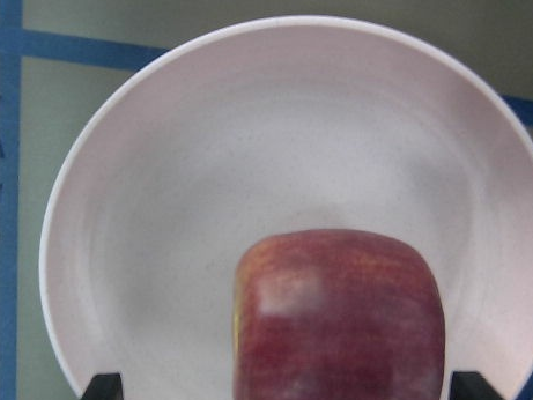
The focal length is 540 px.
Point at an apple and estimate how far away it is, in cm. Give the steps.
Position in the image: (340, 316)
Endpoints: (234, 339), (444, 339)
Size in the image = 444 - 234 = 210 px
Real size ~ 6.3 cm
Distance from the camera = focal length * real size / size in the image = 540 * 6.3 / 210 = 16.2 cm
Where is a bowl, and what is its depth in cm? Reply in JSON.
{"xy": [286, 123], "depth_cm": 20.5}
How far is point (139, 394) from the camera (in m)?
0.234
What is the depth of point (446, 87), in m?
0.183
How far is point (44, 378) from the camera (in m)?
0.252
